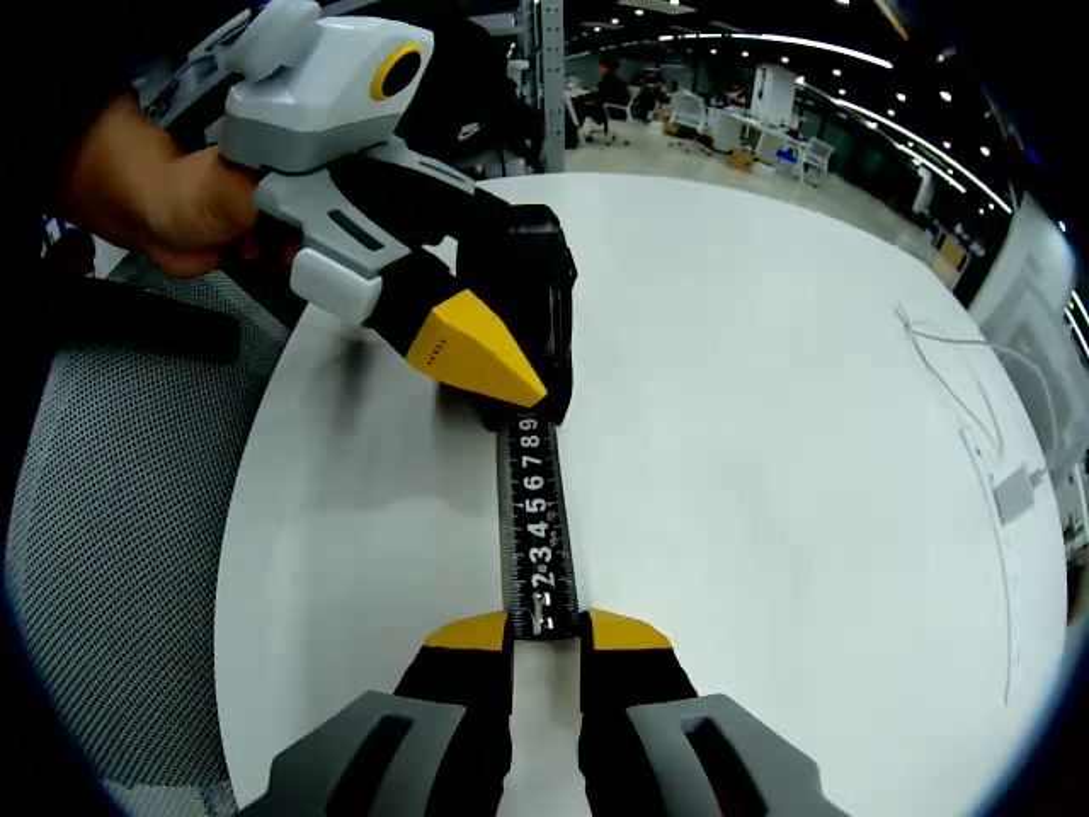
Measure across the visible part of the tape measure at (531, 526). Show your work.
Physical size ~ 2.3 cm
Opposite edges: (502, 530), (566, 523)
Size in the image = sqrt((566 - 502)**2 + (530 - 523)**2) = 64 px
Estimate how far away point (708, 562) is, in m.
0.133
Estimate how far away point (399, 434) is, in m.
0.173
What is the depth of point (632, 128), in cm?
313.7
